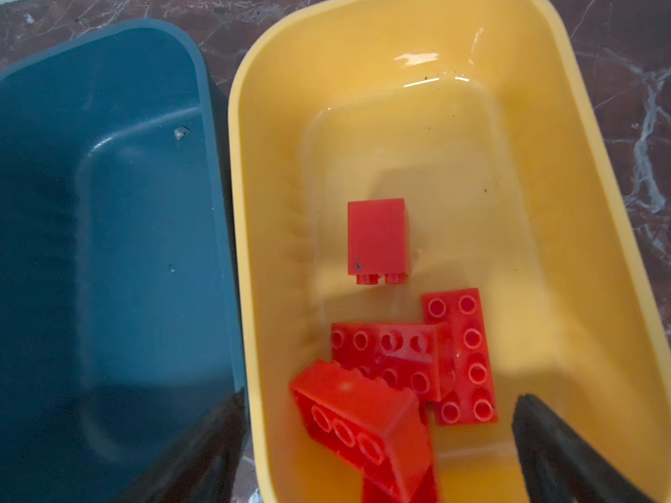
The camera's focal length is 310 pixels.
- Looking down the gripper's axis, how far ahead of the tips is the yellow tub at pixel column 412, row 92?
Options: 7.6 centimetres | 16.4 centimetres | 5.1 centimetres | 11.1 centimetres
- 16.4 centimetres
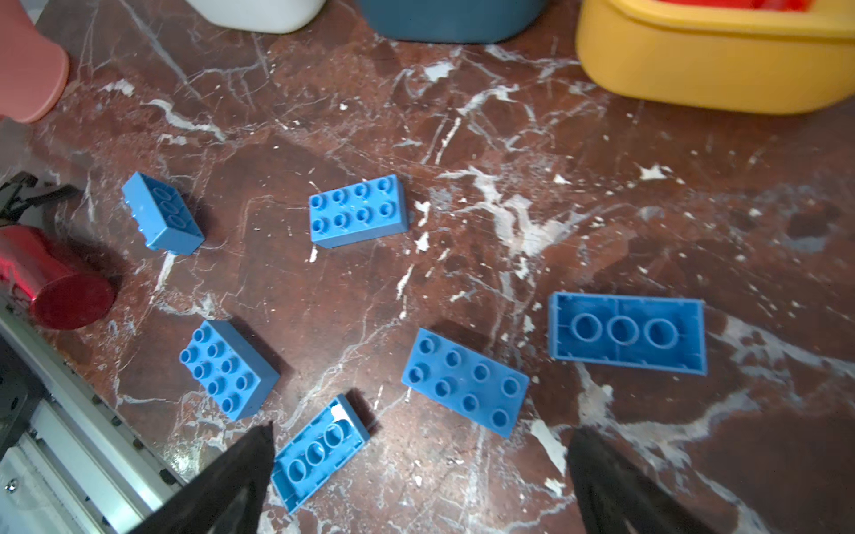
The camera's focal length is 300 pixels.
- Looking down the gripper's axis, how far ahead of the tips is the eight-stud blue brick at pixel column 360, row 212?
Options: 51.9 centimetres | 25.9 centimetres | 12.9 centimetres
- 12.9 centimetres
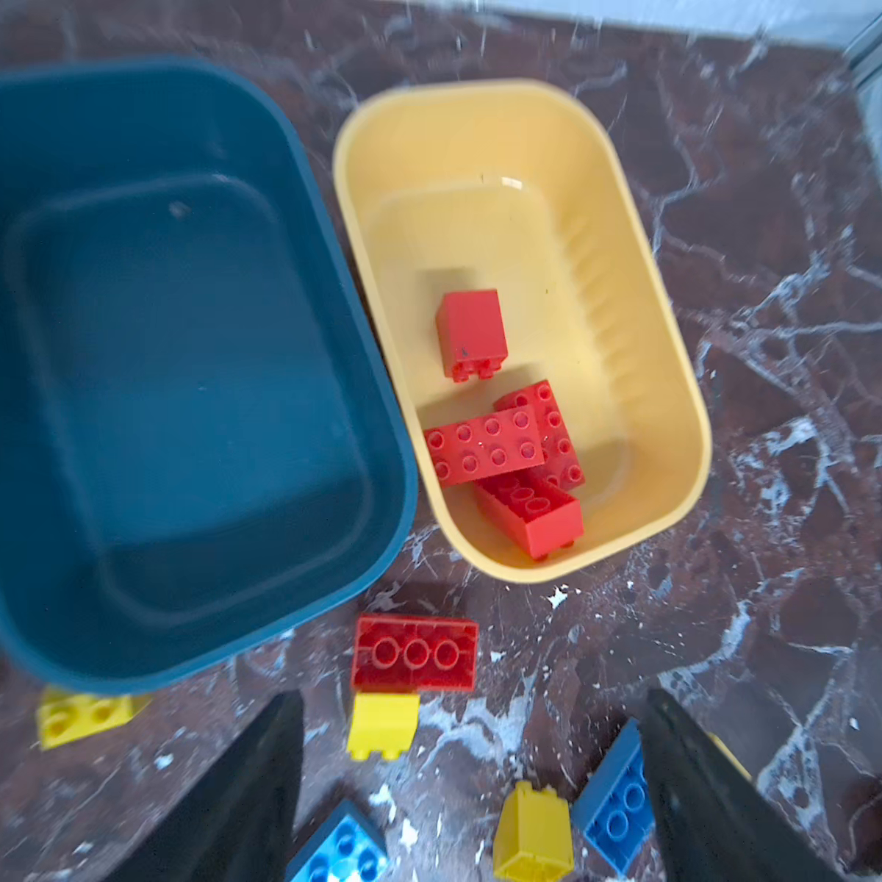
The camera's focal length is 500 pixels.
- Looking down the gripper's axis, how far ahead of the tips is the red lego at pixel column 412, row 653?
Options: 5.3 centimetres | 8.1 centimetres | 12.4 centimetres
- 12.4 centimetres
